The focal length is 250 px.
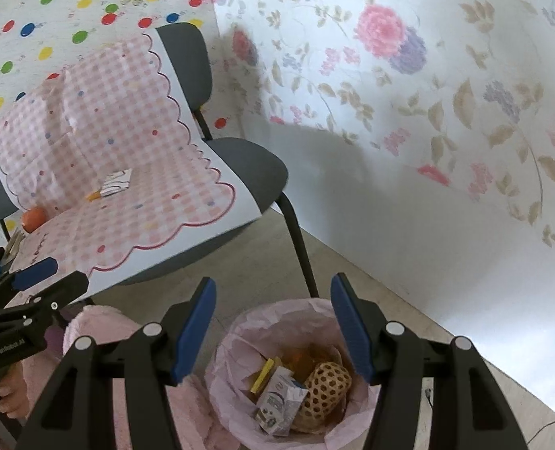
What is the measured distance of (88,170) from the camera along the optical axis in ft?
1.594

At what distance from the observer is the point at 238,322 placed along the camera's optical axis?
39.2 centimetres

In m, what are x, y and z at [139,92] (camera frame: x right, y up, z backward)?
(-0.330, 0.319, -0.464)

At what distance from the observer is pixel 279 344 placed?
17.60 inches

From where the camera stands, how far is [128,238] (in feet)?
1.007

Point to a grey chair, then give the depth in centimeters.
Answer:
[249, 159], 41.5 centimeters

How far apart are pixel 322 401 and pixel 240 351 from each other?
0.166 meters

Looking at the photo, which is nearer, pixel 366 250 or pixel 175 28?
pixel 175 28

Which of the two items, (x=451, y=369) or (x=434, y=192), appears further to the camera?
(x=434, y=192)

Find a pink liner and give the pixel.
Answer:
[233, 336]

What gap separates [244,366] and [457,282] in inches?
19.66

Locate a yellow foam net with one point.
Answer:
(325, 388)

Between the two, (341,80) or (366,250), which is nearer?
(341,80)

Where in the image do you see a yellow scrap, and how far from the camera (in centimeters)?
(263,378), 39.3 centimeters

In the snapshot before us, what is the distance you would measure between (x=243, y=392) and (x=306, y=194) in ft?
2.013

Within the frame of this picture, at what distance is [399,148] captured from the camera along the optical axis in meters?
0.439

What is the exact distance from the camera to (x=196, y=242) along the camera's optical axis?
0.994ft

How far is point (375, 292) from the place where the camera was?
0.699 metres

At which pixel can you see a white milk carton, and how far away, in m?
[279,404], 0.341 m

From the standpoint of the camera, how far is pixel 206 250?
316mm

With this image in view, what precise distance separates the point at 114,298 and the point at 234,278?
20.42 inches

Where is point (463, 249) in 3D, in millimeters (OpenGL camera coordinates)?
(392, -54, -411)
